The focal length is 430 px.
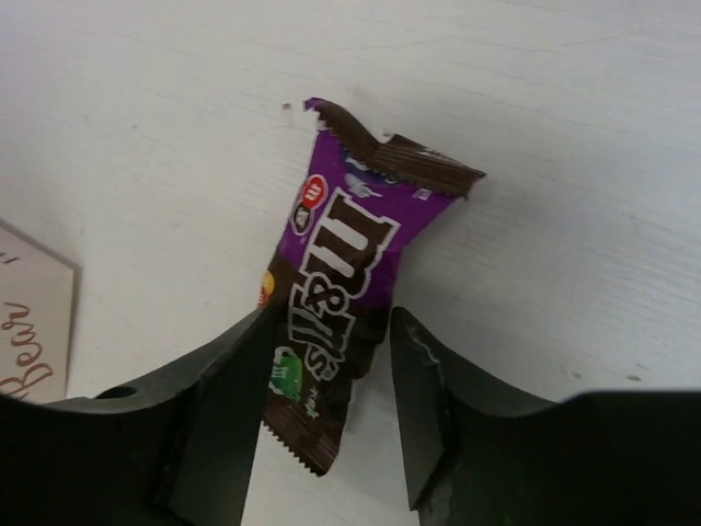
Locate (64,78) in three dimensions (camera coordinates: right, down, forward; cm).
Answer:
(-15.3, -10.2, 22.7)

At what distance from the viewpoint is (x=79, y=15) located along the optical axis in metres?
0.218

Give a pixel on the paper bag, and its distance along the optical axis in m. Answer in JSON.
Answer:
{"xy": [32, 330], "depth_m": 0.218}

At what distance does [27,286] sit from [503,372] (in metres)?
0.224

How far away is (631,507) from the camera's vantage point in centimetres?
2.9

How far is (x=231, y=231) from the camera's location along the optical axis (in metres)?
0.184

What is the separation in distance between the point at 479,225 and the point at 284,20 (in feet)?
0.363

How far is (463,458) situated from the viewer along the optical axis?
5.9 cm

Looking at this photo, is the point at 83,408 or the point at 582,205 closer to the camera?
the point at 83,408

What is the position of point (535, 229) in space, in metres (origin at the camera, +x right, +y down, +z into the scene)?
(0.057, -0.012, 0.133)

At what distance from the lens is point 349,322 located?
0.131m

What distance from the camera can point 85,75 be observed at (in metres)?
0.219

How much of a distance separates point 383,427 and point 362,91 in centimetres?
12.3

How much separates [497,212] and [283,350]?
8.9 cm

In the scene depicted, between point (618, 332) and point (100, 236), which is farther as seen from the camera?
point (100, 236)

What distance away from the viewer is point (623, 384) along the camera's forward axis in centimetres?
12.5

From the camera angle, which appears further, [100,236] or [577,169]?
[100,236]

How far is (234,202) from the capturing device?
0.598 ft
